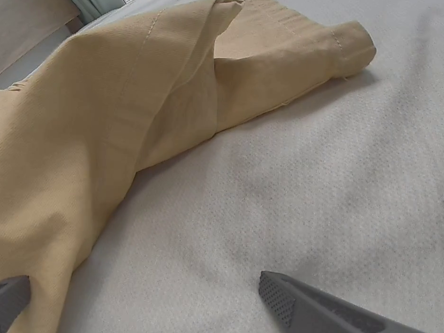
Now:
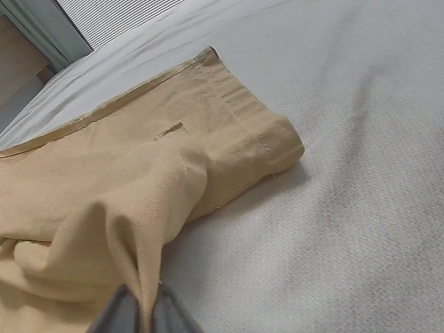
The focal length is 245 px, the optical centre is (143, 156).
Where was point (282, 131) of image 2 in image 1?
[354, 31]
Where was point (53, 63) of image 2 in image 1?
[83, 14]
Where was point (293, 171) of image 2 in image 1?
[361, 76]
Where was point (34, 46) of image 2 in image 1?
out of view
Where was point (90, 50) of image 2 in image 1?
[124, 3]
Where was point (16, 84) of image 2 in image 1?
[45, 31]
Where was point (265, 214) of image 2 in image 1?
[336, 111]
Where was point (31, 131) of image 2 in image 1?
hidden
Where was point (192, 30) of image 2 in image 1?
out of view
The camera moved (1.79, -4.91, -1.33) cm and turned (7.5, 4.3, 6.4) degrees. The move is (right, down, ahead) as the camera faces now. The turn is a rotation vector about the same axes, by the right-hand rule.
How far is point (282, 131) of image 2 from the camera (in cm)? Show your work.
Same point in image 1: (354, 31)
Lens distortion: too large to triangulate
Depth ≈ 12.8 cm
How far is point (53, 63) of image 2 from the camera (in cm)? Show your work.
Same point in image 1: (83, 14)
Lens distortion: too large to triangulate
Depth ≈ 134.8 cm
